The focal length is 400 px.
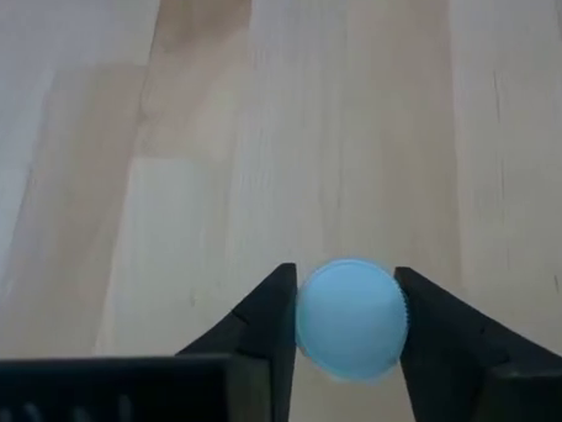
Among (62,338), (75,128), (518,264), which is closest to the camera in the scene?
(518,264)

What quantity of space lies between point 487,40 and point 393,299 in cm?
14.2

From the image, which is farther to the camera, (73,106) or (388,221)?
(73,106)

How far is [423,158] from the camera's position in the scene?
160mm

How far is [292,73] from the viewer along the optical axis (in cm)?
18.2

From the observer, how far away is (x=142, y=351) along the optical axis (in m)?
0.159

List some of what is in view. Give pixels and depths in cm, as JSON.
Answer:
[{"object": "small medicine bottle", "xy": [348, 318], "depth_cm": 8.8}]

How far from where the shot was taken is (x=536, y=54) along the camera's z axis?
0.164 metres

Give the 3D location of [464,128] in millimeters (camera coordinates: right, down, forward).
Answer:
(76, -34, 160)

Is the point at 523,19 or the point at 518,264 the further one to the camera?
the point at 523,19

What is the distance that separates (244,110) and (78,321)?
0.112 metres

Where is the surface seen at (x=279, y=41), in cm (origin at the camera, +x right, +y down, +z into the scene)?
(-0.1, -7.9, 18.8)

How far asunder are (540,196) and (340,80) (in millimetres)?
96

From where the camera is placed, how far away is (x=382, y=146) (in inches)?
6.48

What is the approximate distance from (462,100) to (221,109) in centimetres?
10.6

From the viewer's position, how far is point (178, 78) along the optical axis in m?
0.192

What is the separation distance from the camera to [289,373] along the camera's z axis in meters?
0.070

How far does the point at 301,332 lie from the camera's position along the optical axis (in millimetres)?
82
